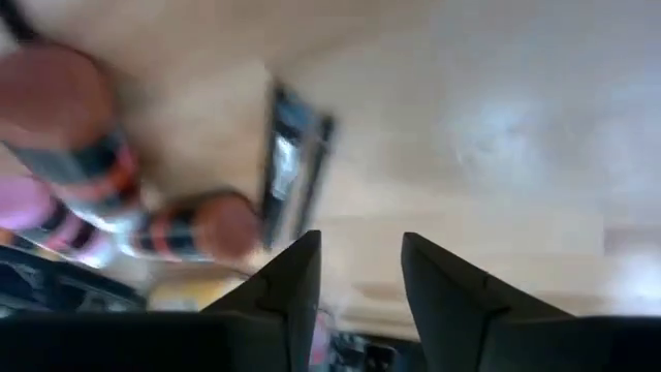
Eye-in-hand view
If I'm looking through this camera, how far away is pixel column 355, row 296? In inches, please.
11.0 inches

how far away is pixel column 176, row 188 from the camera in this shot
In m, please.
0.180 meters

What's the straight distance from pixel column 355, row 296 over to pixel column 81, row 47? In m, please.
0.243 meters

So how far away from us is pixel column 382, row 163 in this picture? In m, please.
0.121 meters

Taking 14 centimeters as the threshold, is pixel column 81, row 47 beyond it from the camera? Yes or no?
no

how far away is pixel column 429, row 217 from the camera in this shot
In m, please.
0.144 meters

